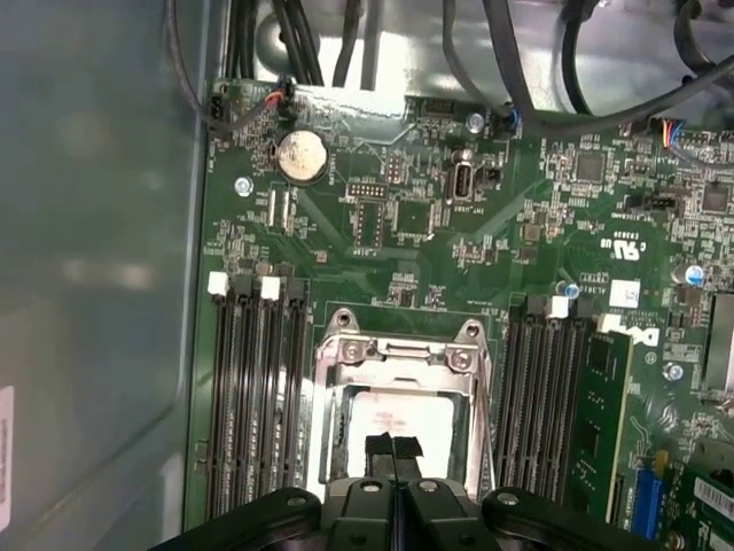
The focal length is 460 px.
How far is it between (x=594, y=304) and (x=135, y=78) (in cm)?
19.5

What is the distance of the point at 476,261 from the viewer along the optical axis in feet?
0.65

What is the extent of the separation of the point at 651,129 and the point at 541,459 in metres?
0.15

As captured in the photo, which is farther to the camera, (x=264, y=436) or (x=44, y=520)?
(x=264, y=436)

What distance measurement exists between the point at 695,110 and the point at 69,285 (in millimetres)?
259

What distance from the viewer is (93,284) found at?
0.391ft

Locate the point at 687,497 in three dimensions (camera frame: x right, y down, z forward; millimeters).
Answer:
(129, 87, 181)

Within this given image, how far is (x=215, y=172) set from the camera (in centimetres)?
19.1

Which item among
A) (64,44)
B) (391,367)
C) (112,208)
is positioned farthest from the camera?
(391,367)

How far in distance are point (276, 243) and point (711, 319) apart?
0.645 feet

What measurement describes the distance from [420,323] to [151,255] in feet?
0.36

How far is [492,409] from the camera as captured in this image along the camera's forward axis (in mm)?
200

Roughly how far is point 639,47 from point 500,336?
0.15m

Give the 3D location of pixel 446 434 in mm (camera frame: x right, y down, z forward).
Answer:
(34, 65, 193)

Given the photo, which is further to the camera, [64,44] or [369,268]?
[369,268]

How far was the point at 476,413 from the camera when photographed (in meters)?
0.20

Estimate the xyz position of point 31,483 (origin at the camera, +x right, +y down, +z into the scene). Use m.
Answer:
(-0.076, 0.046, 0.101)

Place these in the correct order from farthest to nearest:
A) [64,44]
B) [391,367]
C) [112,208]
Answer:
1. [391,367]
2. [112,208]
3. [64,44]

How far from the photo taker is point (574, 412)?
0.20m

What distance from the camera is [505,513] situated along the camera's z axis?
3.95 inches

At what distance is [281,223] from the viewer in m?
0.19

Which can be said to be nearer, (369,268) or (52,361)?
(52,361)

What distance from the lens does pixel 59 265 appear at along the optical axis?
10.4 cm
